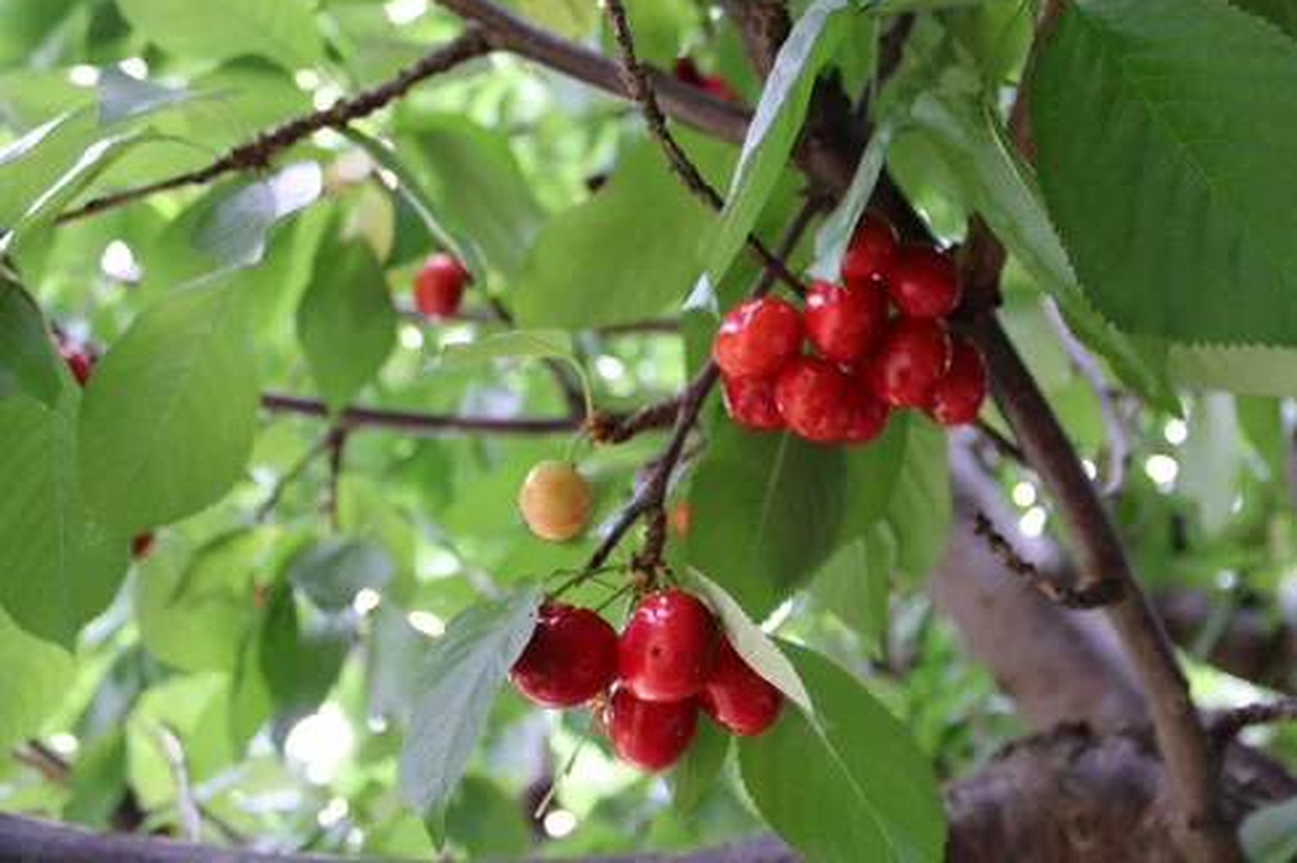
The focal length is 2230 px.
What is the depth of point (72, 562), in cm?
51.1
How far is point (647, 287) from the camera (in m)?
0.579
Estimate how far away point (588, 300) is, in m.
0.577
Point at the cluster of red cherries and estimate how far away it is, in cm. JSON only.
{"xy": [644, 676], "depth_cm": 43.5}
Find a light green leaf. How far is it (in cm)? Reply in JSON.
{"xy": [1200, 173], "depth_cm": 38.7}
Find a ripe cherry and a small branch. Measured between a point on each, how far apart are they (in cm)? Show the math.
Ripe cherry: pixel (668, 647), depth ≈ 43.2 cm
Small branch: pixel (300, 125), depth ≈ 54.6 cm
Offset across the image ≈ 14.7 cm
Depth offset = 54.6 − 43.2 = 11.4 cm
Straight-line distance = √(offset across the image² + depth offset²) = √(14.7² + 11.4²) = 18.6 cm
